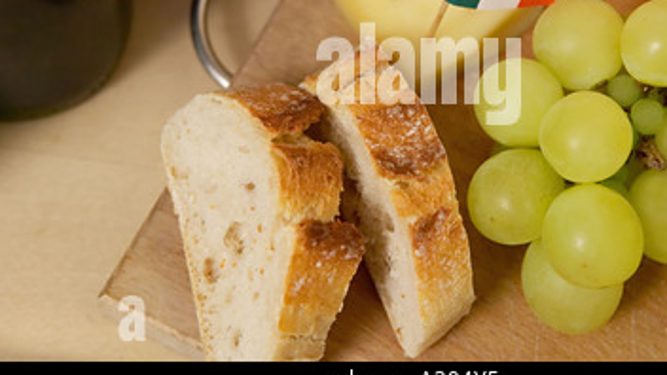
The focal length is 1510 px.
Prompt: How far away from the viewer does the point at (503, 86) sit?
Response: 34.9cm.

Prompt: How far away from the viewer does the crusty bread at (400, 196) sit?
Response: 33.6cm.

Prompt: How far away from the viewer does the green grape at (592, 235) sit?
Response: 32.8cm.

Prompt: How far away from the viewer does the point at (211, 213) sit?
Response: 35.3cm.

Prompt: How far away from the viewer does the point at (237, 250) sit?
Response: 34.8cm.

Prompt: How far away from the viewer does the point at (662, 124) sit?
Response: 34.5cm.

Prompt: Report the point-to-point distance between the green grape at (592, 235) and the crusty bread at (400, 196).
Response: 4.3cm.

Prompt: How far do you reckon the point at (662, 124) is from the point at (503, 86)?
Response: 3.7cm.

